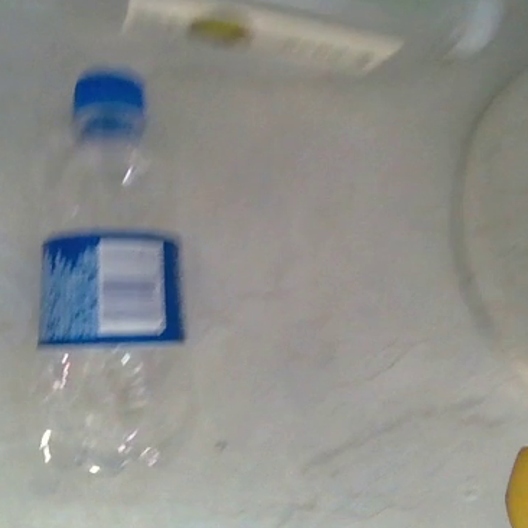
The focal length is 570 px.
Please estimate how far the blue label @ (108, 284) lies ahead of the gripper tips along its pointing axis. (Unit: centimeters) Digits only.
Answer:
11.3
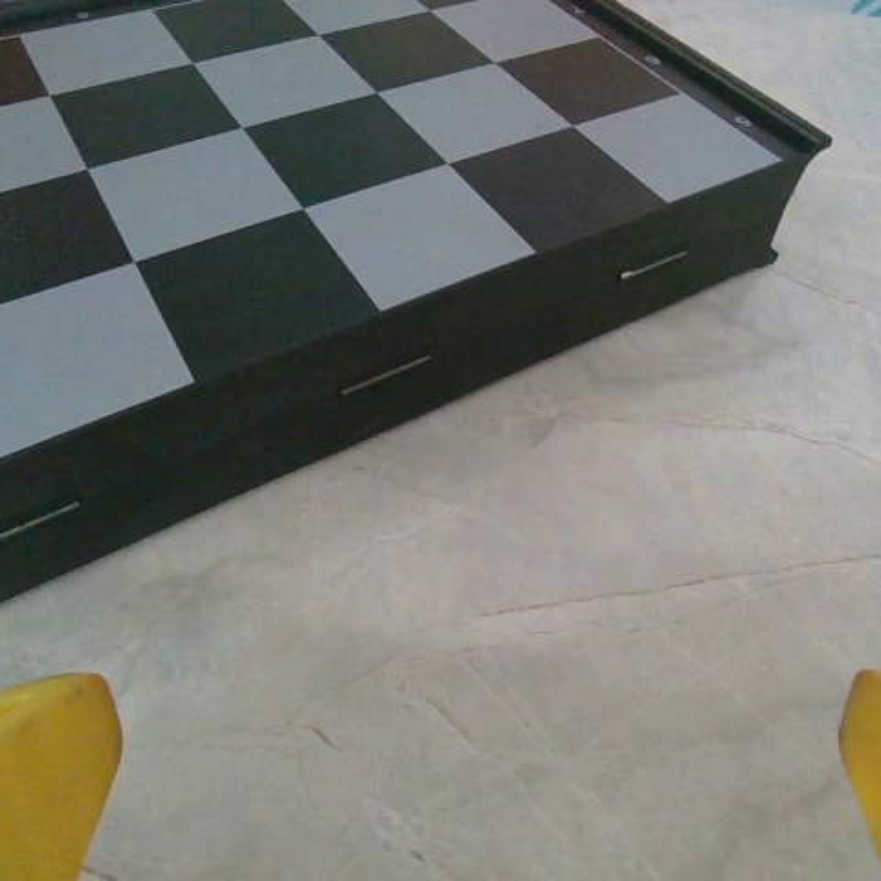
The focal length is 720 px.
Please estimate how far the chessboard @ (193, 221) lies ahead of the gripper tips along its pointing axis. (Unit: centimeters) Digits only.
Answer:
10.3
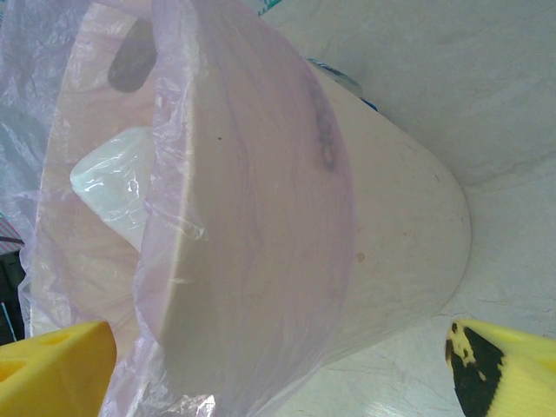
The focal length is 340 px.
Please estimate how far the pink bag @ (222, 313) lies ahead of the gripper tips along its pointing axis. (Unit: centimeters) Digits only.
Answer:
1.1
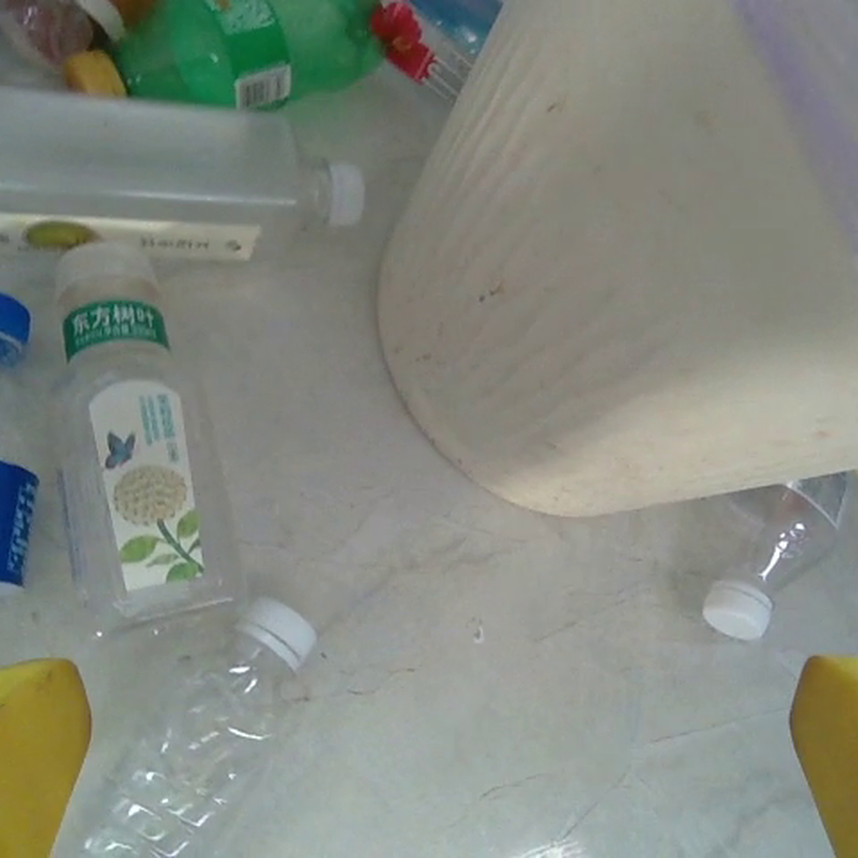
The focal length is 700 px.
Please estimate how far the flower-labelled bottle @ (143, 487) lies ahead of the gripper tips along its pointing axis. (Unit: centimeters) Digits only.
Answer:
14.5
